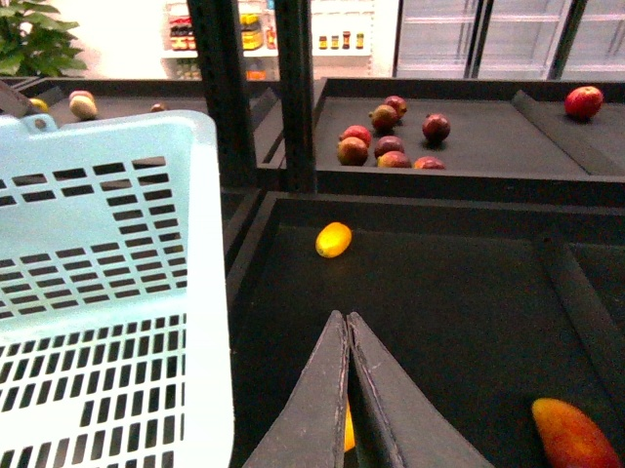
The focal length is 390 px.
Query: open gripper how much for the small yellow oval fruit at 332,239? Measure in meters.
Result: Roughly 0.083 m.
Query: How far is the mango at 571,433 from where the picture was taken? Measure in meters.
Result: Roughly 0.432 m.
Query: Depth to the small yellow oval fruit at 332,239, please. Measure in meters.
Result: Roughly 0.751 m.
